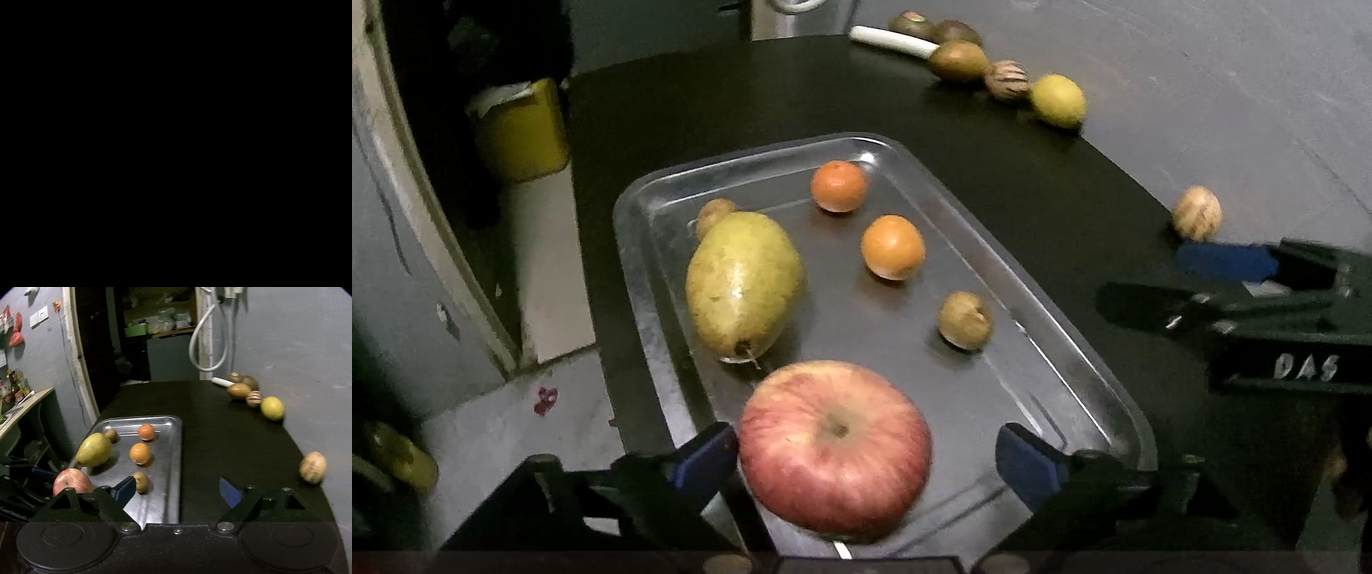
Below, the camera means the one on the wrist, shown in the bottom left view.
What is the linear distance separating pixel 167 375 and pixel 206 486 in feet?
3.714

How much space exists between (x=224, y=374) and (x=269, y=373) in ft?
1.467

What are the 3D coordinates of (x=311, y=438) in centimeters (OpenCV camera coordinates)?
(25.9, 0.0, 24.4)

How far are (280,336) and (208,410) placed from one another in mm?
279

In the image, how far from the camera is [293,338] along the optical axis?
24.2 centimetres

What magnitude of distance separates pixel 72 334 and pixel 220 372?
34.32 inches

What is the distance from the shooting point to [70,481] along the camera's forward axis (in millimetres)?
185

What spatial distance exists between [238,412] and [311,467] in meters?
0.240

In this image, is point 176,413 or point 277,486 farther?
point 176,413

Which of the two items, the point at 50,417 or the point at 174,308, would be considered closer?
the point at 50,417

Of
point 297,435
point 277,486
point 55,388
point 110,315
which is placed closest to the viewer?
point 277,486

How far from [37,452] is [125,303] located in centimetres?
188.0

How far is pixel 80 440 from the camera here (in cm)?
109.5

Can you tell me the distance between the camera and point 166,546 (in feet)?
0.148

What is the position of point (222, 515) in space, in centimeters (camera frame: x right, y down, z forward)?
(5.9, 10.3, 19.9)

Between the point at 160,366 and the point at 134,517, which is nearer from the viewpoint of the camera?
the point at 134,517

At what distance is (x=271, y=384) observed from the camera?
39.2 cm

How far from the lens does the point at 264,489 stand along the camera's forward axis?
0.732ft

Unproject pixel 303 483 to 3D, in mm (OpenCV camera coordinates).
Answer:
(215, 78, 217)

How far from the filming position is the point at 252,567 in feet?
0.107

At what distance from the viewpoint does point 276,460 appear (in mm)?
265

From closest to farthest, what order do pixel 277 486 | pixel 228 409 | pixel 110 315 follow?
pixel 277 486 < pixel 228 409 < pixel 110 315

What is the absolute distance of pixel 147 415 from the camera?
1.348 ft
